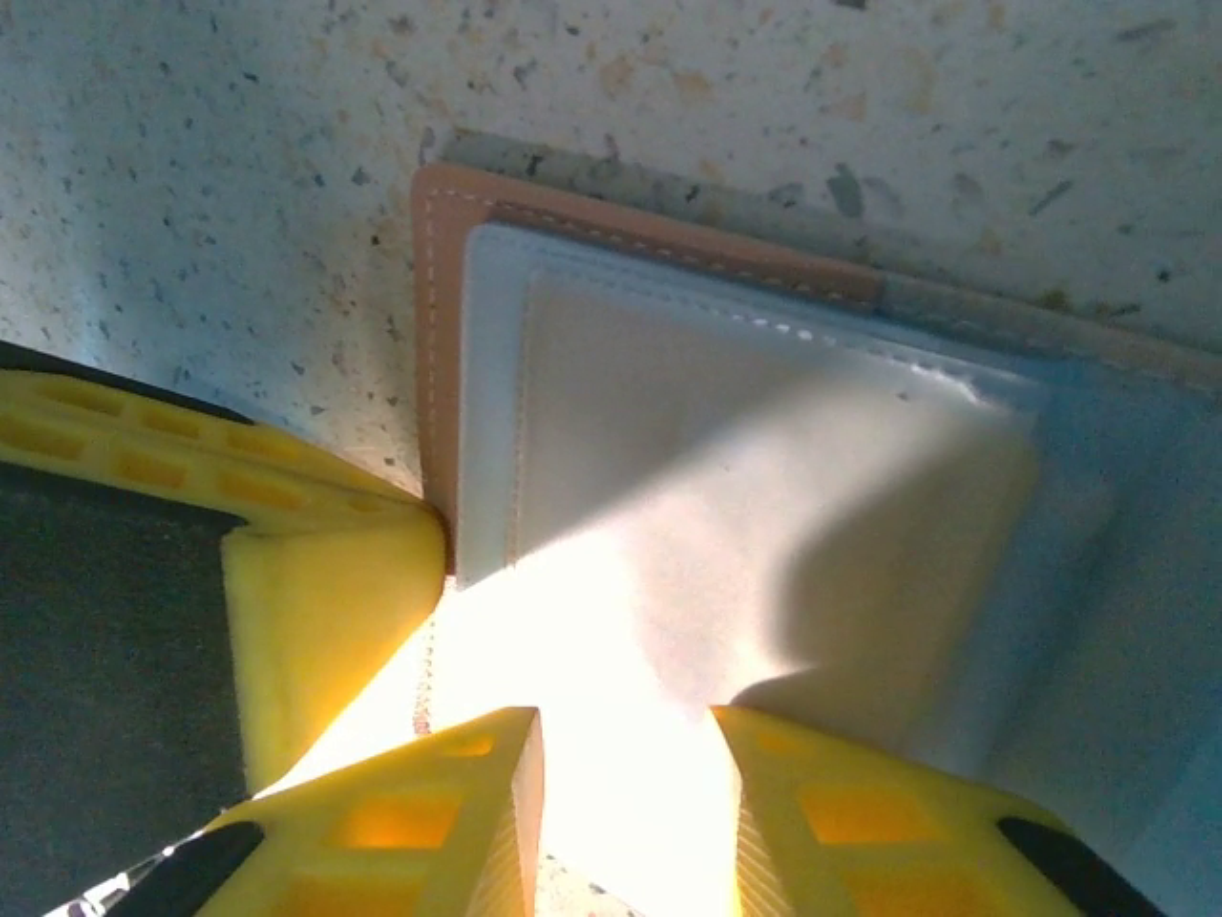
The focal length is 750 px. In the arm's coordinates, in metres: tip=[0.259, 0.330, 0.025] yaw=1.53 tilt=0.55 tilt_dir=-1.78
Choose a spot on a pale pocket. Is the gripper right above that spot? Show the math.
Pale pocket: at (745, 480)
Going straight down, the gripper lands at: (652, 711)
Gap right in the picture ≈ 0.012 m
Gap up in the picture ≈ 0.037 m
Picture right, in the arm's axes = (cos(yaw), sin(yaw)) = (cos(1.53), sin(1.53)) = (0.041, 0.999)
Picture up, in the arm's axes = (-sin(yaw), cos(yaw)) = (-0.999, 0.041)
Move = gap right × picture right + gap up × picture up = 0.012 × (0.041, 0.999) + 0.037 × (-0.999, 0.041) = (-0.036, 0.014) m
Target = tip + move = (0.259, 0.330) + (-0.036, 0.014) = (0.223, 0.344) m
Distance to move = √((-0.036)² + 0.014²) = 0.039 m
Lined up (within 0.02 m)? 0.039 ≥ 0.02, so no
